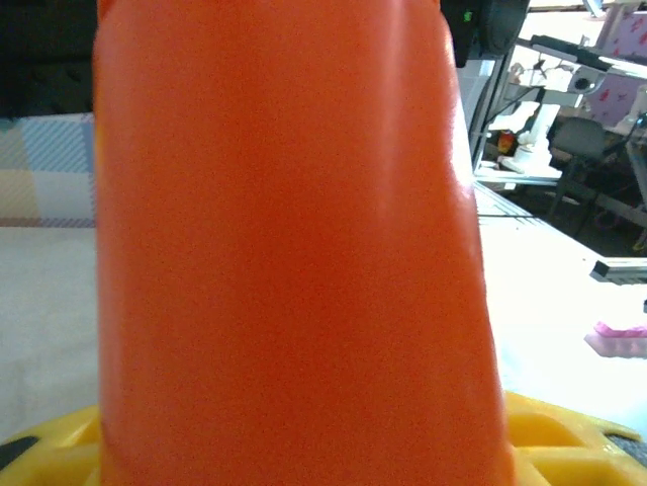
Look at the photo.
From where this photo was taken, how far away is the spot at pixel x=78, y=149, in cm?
The spot at pixel x=78, y=149 sits about 67.3 centimeters away.
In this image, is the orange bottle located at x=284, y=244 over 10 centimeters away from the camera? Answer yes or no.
No
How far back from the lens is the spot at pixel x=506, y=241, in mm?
About 858 millimeters from the camera.
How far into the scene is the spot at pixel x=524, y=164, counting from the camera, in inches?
50.1 inches, roughly.
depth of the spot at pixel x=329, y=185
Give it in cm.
Estimated at 5.1 centimeters.
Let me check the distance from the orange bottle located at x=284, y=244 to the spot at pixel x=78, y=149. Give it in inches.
They're about 29.9 inches apart.
